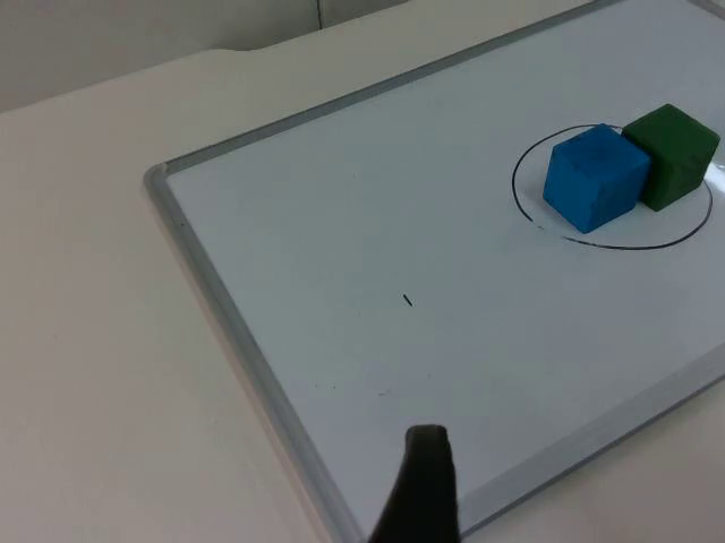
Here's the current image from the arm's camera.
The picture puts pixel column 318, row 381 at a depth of 45 centimeters.
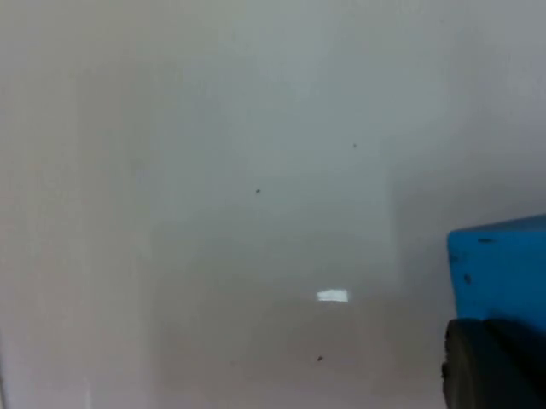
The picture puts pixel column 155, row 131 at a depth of 13 centimeters.
